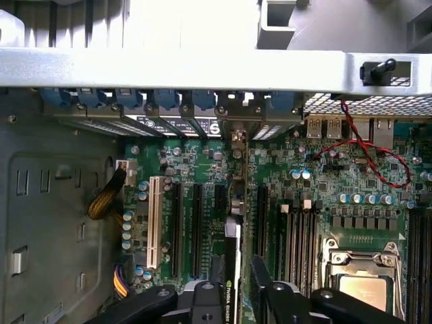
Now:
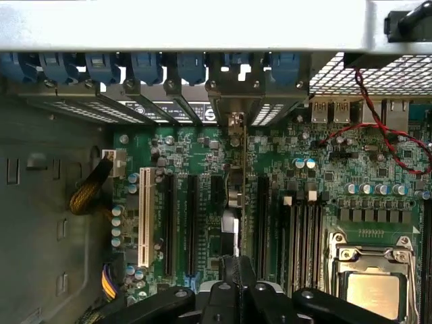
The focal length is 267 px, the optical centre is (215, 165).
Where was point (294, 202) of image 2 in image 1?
[291, 210]
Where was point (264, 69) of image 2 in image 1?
[265, 97]
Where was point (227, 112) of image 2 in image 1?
[231, 130]
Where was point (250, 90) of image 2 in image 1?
[252, 114]
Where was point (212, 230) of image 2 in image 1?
[215, 235]
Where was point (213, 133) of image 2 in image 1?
[217, 146]
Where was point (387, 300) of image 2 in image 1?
[375, 300]
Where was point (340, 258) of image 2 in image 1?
[333, 261]
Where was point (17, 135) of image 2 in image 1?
[49, 149]
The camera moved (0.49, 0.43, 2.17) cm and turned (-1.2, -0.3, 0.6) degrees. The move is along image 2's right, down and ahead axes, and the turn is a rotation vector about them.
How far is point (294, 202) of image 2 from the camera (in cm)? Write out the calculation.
Match in image 1: (291, 210)
Lens distortion: small
With the camera's turn undone = (291, 210) rotated by (1.2, 0.3, -0.6) degrees = (293, 204)
Parallax in y = 204 - 202 = 2 px, too small to triangulate
Estimated depth ≈ 22.3 cm
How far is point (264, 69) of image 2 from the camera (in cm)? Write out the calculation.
Match in image 1: (265, 97)
Lens distortion: small
With the camera's turn undone = (265, 97) rotated by (1.2, 0.3, -0.6) degrees = (266, 90)
Parallax in y = 90 - 69 = 21 px
Pixels from centre = 90 - 165 = -75 px
Depth = (focal length * move down - pixels from centre * move ahead) / parallax = (267 * 0.43 - (-75) * 2.17) / 21 = (114.81 - (-162.75)) / 21 = 277.56 / 21 = 13.2 cm
